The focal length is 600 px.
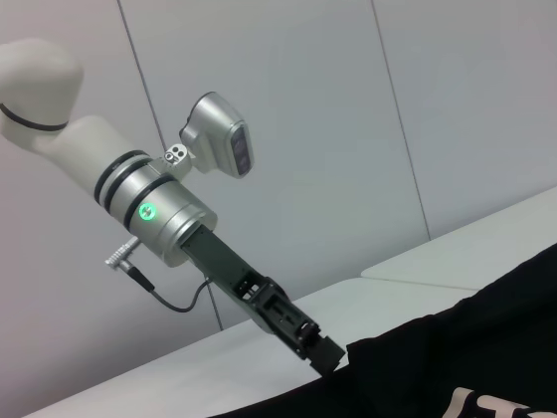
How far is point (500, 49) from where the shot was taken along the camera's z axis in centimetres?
108.7

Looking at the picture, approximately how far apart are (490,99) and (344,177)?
0.33 meters

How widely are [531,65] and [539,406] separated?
87.9 centimetres

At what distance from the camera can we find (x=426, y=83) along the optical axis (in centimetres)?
102.7

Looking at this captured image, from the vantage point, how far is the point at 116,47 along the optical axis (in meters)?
0.84

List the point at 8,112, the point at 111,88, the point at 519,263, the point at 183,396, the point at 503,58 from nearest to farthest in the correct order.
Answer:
the point at 8,112 → the point at 183,396 → the point at 519,263 → the point at 111,88 → the point at 503,58

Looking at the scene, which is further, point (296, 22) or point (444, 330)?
point (296, 22)

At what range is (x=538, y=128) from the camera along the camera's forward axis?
3.675ft

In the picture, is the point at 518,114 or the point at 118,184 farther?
the point at 518,114

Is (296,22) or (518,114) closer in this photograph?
(296,22)

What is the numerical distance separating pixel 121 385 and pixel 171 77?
16.87 inches

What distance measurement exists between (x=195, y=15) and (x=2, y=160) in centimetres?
33.3

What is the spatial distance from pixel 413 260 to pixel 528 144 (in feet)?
1.31

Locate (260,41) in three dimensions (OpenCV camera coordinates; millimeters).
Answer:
(-27, -253, 921)

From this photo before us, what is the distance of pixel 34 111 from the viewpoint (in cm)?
49.9

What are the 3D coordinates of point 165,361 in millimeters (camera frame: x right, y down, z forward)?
(-138, 187, 740)

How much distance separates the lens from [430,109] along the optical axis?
40.56 inches

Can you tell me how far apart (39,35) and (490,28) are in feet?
2.45

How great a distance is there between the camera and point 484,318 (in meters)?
0.56

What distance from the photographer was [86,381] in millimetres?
818

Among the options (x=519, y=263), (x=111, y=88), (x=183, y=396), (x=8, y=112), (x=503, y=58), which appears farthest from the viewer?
(x=503, y=58)

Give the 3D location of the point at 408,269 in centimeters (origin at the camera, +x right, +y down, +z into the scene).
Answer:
(18.3, 8.5, 84.3)

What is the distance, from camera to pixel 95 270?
0.83 m
